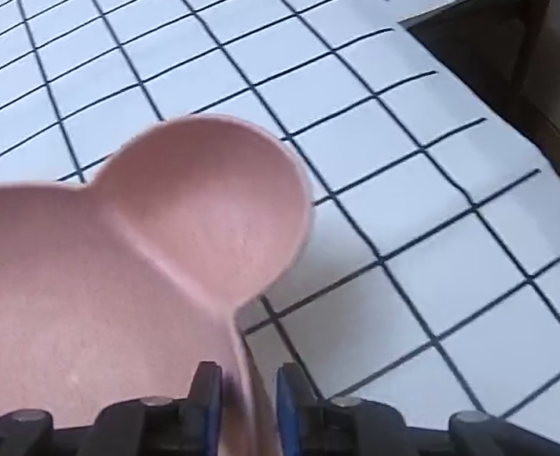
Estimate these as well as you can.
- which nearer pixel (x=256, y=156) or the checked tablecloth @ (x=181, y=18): Pixel (x=256, y=156)
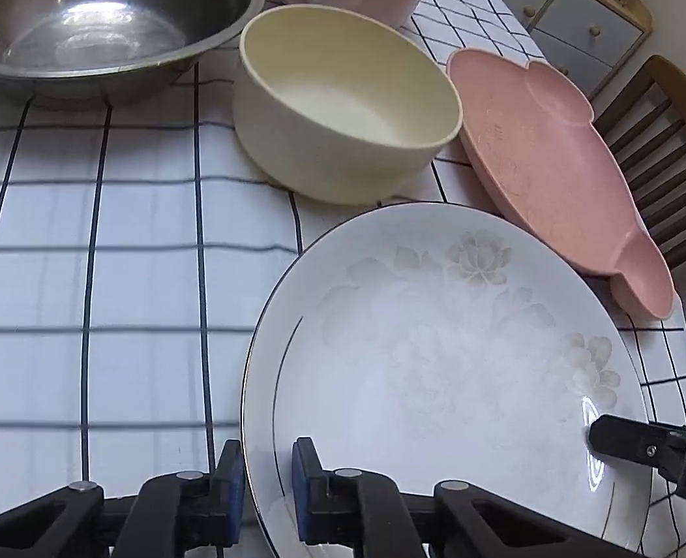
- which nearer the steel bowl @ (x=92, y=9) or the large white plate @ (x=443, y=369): The large white plate
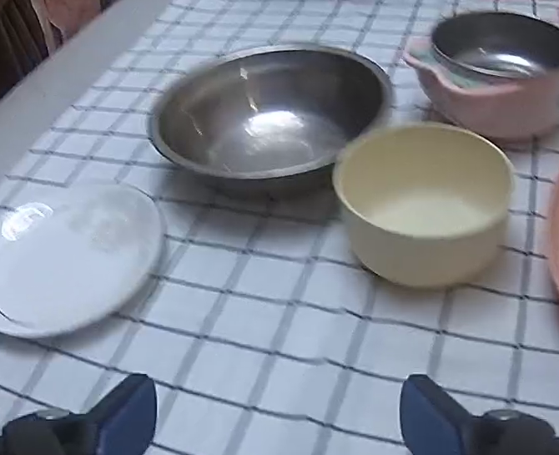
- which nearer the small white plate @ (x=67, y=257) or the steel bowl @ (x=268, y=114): The small white plate
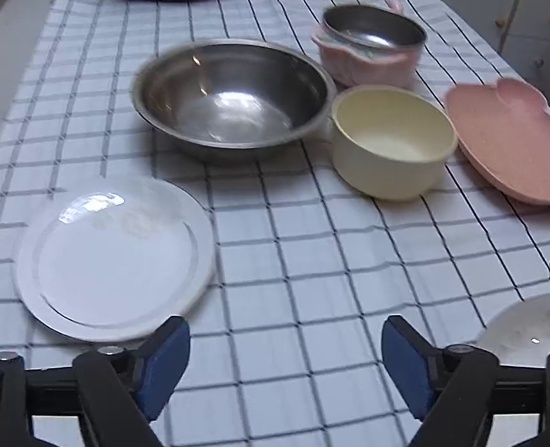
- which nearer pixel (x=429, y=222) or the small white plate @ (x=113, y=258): The small white plate @ (x=113, y=258)
